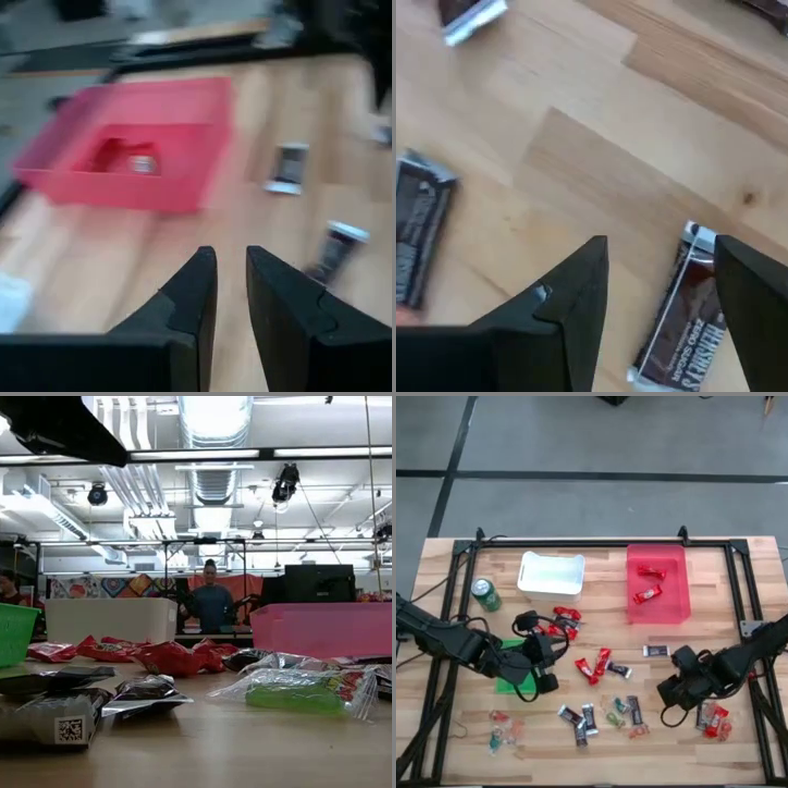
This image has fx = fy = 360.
the dark mini bar at pixel (684,317) lateral offset (m; count right as positive) ... 0.010
TCP to the dark mini bar at pixel (684,317) along tool axis (m) ... 0.025
